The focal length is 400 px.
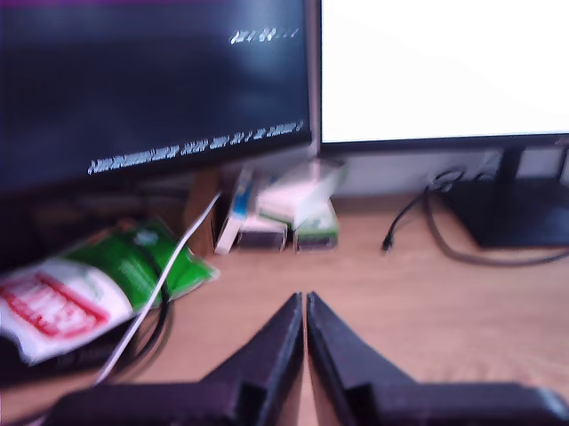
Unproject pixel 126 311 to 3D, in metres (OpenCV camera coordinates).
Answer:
(-0.144, 0.083, 0.356)

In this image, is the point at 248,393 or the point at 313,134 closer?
the point at 248,393

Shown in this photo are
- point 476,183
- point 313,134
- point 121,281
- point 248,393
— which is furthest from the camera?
point 476,183

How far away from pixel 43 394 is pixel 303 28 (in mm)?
379

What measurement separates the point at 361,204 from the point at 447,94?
0.194 m

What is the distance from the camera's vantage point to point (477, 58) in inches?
15.70

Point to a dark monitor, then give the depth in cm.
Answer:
(152, 80), 32.4 cm

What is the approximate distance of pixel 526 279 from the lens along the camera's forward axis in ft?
1.349

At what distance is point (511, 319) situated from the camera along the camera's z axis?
0.362m

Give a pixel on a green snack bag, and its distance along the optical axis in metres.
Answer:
[99, 284], 0.379 metres

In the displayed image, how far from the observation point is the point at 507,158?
0.542 metres

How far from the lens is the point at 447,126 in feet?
1.406

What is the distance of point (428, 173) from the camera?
1.907ft

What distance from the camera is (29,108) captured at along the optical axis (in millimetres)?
286

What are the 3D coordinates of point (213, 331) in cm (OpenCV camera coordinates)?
(-6.8, 10.1, 35.7)

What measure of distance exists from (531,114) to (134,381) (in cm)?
45.3

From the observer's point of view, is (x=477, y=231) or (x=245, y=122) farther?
(x=477, y=231)

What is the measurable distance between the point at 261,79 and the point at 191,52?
0.232 ft

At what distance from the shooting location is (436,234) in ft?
1.603
